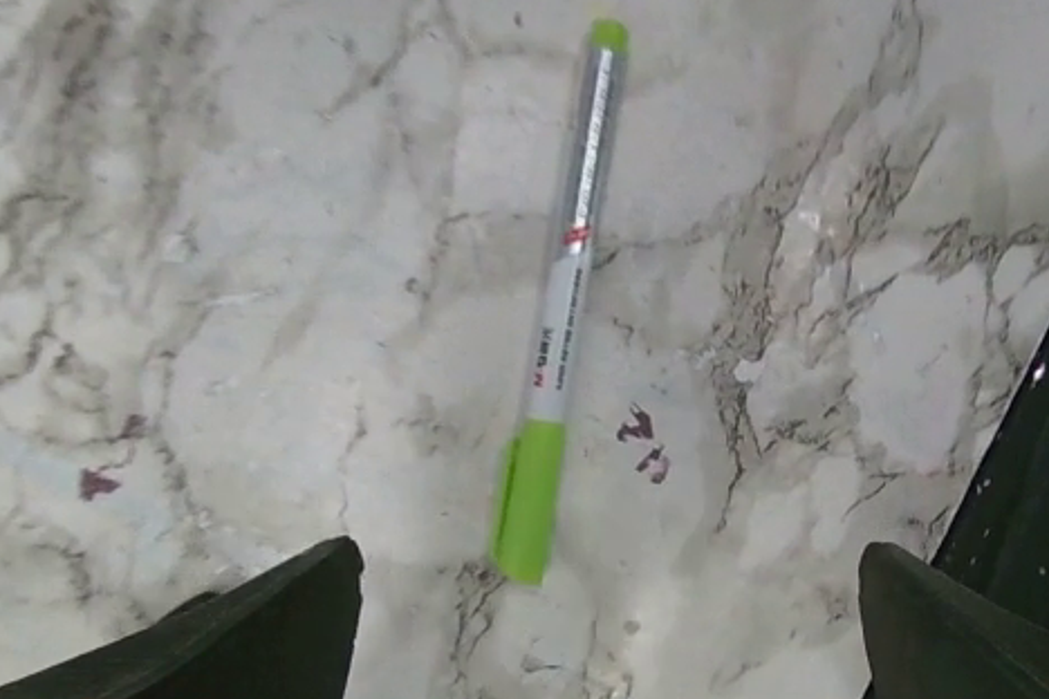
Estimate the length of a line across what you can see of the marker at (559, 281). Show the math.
True size ~ 14.3 cm
Edge pixels: (514, 579), (600, 21)
Size in the image = sqrt((600 - 514)**2 + (579 - 21)**2) = 565 px
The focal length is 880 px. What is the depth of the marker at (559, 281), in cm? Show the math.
Distance from the camera = focal length * true size / size in the image = 880 * 14.3 / 565 = 22.3 cm
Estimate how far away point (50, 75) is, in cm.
20.6
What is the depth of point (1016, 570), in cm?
25.4
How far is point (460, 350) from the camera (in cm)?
22.6
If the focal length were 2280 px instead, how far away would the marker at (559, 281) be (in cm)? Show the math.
Distance from the camera = focal length * true size / size in the image = 2280 * 14.3 / 565 = 57.7 cm
